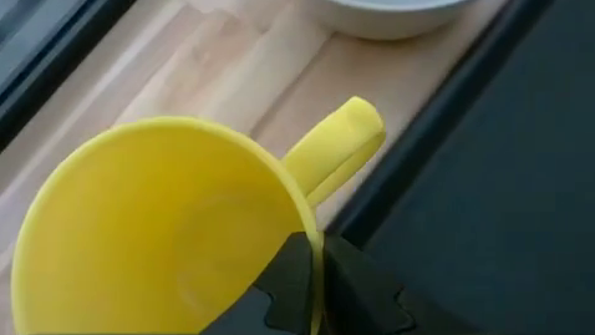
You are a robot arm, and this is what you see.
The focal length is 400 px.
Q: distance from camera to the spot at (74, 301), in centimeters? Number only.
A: 11.6
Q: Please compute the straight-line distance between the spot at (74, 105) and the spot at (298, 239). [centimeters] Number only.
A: 26.8
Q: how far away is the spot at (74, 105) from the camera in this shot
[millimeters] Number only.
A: 297
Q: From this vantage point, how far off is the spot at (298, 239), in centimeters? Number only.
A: 10.0
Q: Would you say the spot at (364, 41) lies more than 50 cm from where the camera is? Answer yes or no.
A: No
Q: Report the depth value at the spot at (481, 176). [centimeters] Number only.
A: 25.1
